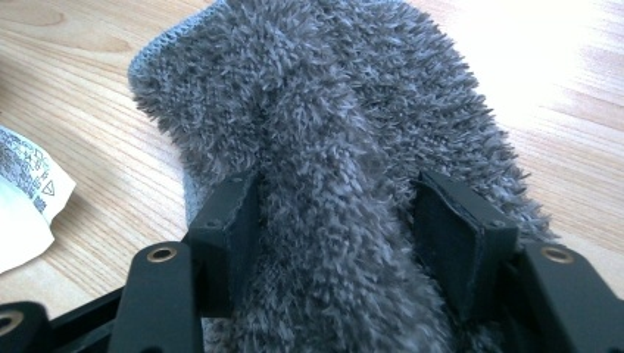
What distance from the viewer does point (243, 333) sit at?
0.255 ft

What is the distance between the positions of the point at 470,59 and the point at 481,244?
11.6 cm

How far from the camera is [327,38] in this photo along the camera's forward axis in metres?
0.103

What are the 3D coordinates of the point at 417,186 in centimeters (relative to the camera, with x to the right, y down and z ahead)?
(3.0, 0.3, 9.1)

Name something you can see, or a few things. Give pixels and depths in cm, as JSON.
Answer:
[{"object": "grey cloth", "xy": [331, 111], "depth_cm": 8.8}]

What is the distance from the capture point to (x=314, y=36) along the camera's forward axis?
98 millimetres

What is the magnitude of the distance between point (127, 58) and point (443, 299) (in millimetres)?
174

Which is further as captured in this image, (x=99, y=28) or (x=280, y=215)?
(x=99, y=28)

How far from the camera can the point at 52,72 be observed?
0.157m

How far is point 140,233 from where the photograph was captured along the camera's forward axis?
115mm

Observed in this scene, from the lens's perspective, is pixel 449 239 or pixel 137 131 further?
pixel 137 131

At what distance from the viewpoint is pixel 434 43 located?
111 millimetres

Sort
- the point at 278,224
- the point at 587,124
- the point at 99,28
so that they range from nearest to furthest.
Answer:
the point at 278,224
the point at 587,124
the point at 99,28

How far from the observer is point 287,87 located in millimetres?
94

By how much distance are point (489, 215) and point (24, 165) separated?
0.538 ft

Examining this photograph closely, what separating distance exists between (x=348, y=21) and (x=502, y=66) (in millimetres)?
84

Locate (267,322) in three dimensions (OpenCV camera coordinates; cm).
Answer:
(-1.1, 3.6, 7.8)

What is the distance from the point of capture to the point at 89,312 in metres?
0.056
